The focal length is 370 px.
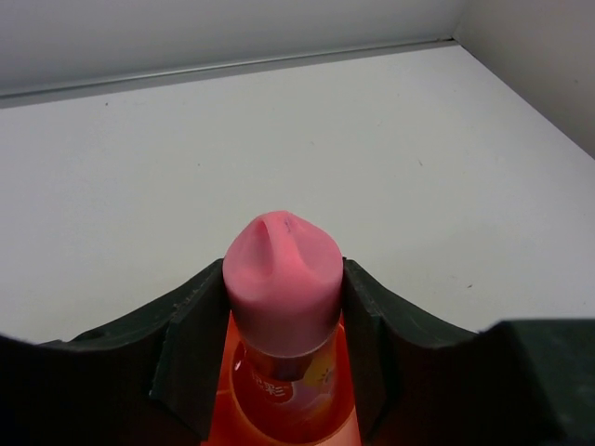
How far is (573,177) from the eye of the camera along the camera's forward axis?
485 mm

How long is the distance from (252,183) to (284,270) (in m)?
0.272

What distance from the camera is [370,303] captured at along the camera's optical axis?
98 mm

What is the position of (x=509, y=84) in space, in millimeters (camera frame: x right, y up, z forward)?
(382, 256, 662)

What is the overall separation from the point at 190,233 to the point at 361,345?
255 mm

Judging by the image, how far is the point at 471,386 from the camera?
0.150 ft

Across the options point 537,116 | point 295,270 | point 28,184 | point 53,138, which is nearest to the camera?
point 295,270

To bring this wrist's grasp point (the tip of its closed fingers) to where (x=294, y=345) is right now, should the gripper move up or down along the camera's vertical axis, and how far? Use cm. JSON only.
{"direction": "down", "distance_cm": 2.3}

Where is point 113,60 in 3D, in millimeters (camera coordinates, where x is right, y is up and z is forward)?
(-236, 205, 454)

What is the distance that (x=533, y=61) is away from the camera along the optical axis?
619mm

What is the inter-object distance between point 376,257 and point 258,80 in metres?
0.288

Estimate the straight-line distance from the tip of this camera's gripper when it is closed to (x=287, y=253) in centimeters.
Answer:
3.1

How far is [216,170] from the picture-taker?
0.379 metres

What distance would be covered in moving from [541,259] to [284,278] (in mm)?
382

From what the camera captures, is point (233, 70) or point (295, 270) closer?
point (295, 270)

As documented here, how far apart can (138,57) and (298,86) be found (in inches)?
8.31

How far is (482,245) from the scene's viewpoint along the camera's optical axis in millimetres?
385

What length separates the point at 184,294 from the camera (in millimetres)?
106

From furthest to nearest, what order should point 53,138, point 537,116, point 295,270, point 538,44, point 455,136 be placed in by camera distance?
point 538,44
point 537,116
point 455,136
point 53,138
point 295,270

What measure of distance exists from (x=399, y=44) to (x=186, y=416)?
71.3cm

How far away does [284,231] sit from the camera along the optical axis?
0.126 metres

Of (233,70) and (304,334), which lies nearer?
(304,334)

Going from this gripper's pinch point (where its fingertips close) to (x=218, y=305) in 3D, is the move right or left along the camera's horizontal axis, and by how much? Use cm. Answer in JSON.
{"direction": "left", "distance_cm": 2.3}

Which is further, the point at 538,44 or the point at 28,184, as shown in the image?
the point at 538,44

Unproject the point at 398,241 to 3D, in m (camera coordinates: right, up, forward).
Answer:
(0.099, -0.018, 0.369)

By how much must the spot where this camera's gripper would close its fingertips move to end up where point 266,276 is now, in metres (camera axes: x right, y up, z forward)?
(-0.004, 0.001, -0.032)

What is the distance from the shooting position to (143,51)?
1.525 feet
